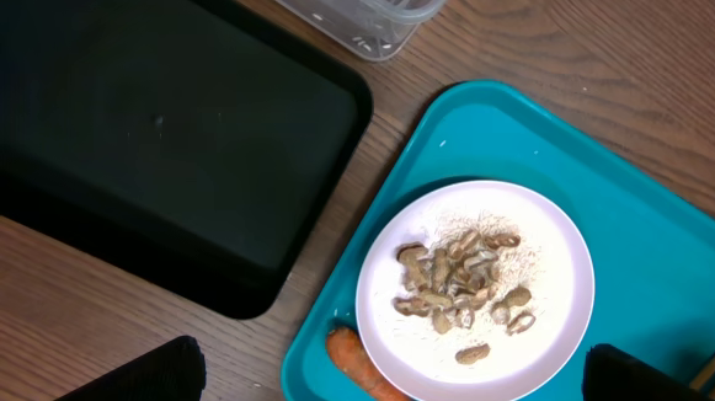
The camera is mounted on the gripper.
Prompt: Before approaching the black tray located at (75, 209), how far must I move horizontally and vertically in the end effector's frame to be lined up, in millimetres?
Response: left: 232 / down: 49

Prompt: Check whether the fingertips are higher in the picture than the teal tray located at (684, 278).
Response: no

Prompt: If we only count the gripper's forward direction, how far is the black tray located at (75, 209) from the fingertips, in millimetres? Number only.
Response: 189

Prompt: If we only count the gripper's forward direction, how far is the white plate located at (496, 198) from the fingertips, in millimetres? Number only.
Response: 206

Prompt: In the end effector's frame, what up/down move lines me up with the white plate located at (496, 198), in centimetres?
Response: down: 4.8

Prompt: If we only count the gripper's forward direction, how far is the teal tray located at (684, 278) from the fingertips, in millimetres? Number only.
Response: 212

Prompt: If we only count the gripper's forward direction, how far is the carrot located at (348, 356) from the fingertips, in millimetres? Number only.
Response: 150

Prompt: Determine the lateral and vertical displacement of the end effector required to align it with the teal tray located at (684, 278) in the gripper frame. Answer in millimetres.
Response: right: 249 / down: 124

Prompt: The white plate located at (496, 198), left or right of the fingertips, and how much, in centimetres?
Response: right: 7.7

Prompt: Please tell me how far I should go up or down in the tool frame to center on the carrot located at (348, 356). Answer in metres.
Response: down: 0.150

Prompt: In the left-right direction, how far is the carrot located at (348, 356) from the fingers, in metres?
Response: left: 0.034

